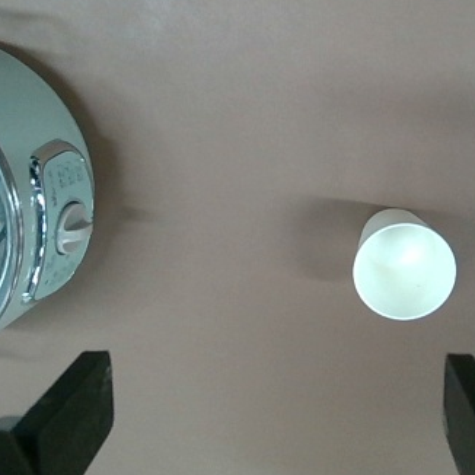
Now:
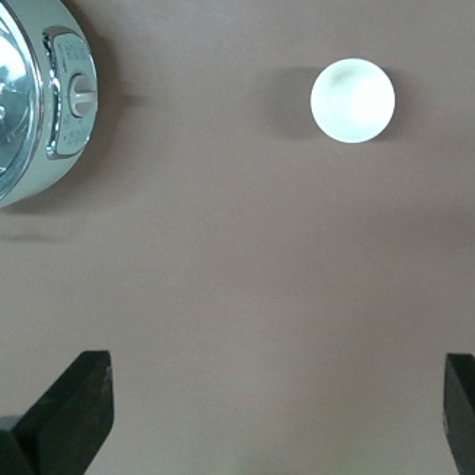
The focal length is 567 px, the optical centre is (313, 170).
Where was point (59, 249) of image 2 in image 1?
[30, 370]
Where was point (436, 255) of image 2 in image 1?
hidden
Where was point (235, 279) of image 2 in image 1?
[233, 424]
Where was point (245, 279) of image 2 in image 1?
[245, 426]
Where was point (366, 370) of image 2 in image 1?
out of view
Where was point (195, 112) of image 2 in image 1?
[208, 236]
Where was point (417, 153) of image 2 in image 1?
[463, 310]
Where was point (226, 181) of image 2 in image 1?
[236, 316]
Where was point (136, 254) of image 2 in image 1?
[120, 385]
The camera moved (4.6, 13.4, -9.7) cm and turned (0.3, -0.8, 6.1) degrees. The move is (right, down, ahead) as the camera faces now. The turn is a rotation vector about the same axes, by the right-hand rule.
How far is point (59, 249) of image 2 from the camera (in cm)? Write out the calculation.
Match in image 1: (30, 370)
Lens distortion: small
Without the rotation = (30, 370) rotated by (-0.3, 0.8, -6.1) degrees = (62, 400)
Parallax in y = 400 − 249 = 151 px
Pixels from centre = 400 − 170 = 230 px
Depth = (focal length × move down − pixels from centre × move ahead) ÷ parallax = (567 × 13.4 − 230 × (-9.7)) ÷ 151 = (7597.8 − (-2231)) ÷ 151 = 9828.8 ÷ 151 = 65.1 cm
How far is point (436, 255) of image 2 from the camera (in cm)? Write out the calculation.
Match in image 1: hidden, so can't triangulate
Depth by eye ≈ 63.2 cm
